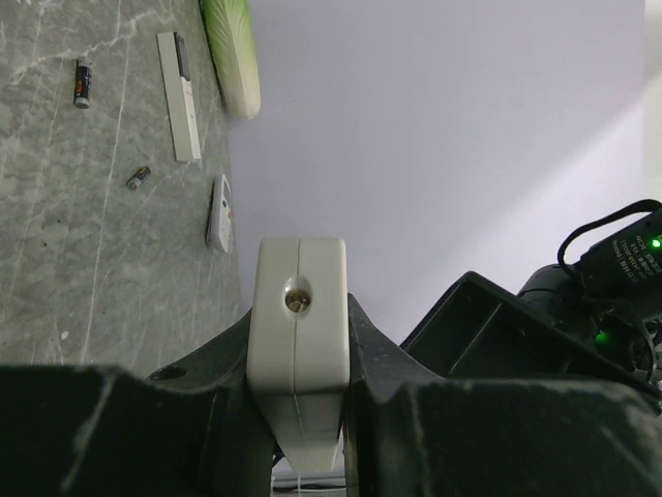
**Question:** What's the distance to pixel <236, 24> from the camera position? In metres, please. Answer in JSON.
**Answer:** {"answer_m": 0.673}

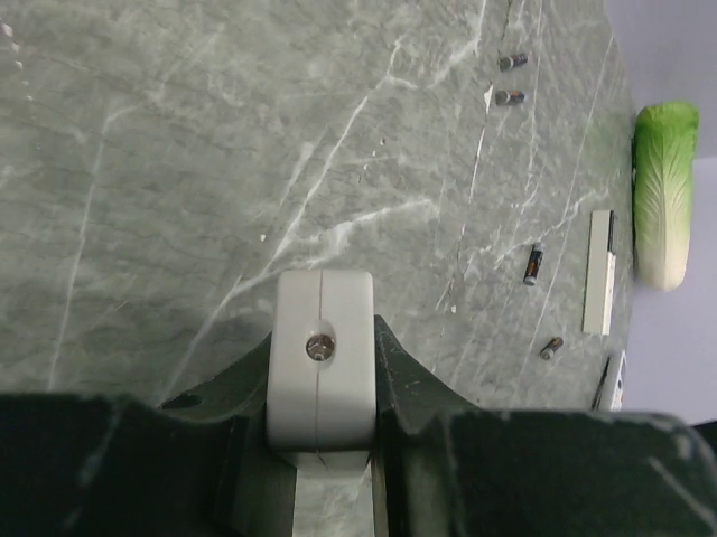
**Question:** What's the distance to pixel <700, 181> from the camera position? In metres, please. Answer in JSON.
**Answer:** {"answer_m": 0.781}

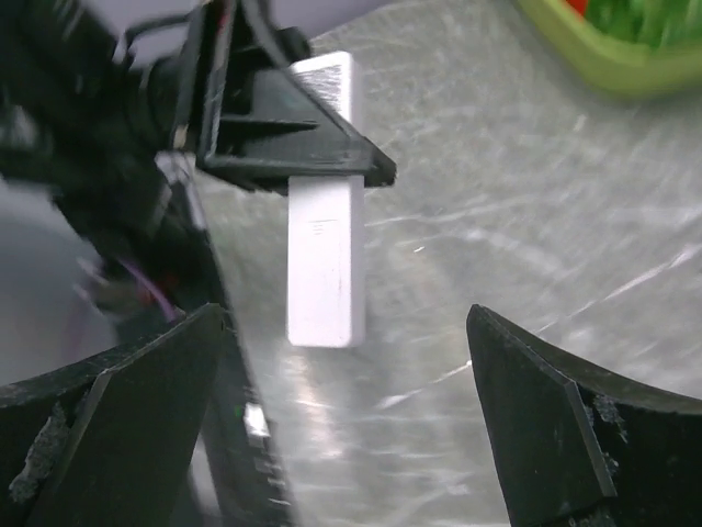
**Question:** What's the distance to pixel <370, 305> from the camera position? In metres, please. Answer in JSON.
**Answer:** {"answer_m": 0.428}

